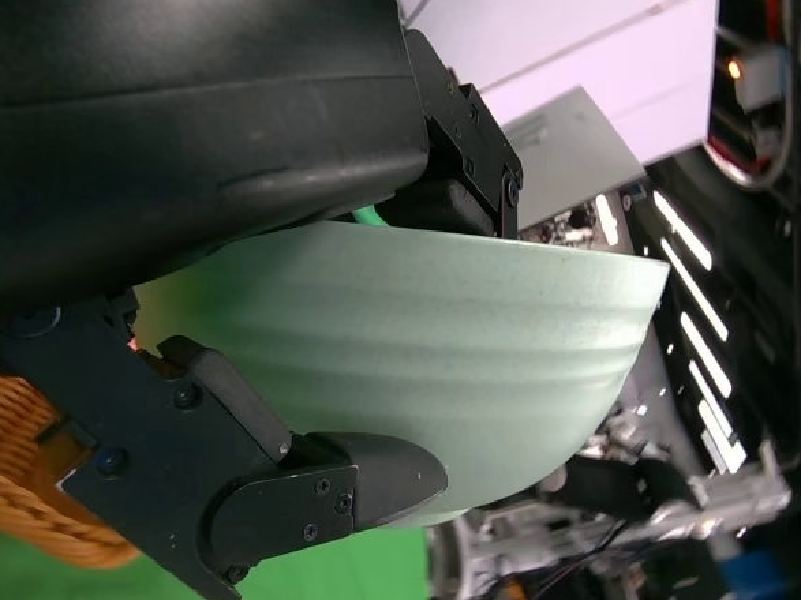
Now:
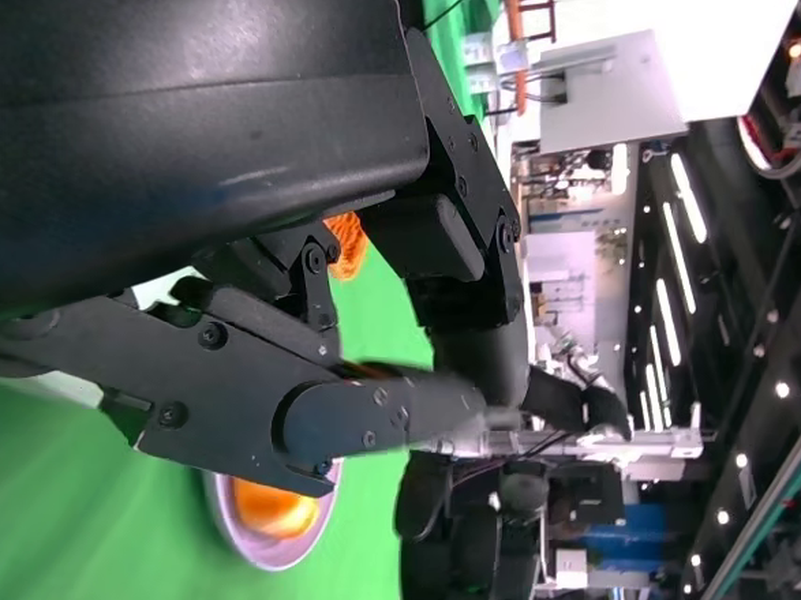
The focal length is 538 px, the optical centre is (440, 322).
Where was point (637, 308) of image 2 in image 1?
[670, 348]
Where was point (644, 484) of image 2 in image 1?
[739, 532]
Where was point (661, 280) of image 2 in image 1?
[683, 314]
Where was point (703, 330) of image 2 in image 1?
[744, 352]
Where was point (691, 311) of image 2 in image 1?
[723, 338]
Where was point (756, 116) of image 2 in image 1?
[720, 137]
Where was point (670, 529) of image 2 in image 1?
[786, 576]
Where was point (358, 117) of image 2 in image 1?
moved
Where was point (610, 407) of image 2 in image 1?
[669, 478]
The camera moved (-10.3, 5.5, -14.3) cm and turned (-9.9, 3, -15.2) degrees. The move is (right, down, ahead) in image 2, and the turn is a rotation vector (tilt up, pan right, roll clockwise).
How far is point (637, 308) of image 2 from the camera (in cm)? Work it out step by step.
Same point in image 1: (670, 348)
Lens distortion: small
With the camera's turn undone = (670, 348) rotated by (9.9, -3, 15.2) degrees = (635, 311)
Parallax in y = 311 - 308 = 3 px, too small to triangulate
Depth ≈ 577.6 cm
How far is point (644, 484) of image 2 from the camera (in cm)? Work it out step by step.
Same point in image 1: (739, 532)
Lens distortion: small
With the camera's turn undone = (739, 532) rotated by (9.9, -3, 15.2) degrees = (639, 488)
Parallax in x = 639 - 644 = -5 px, too small to triangulate
Depth ≈ 578.7 cm
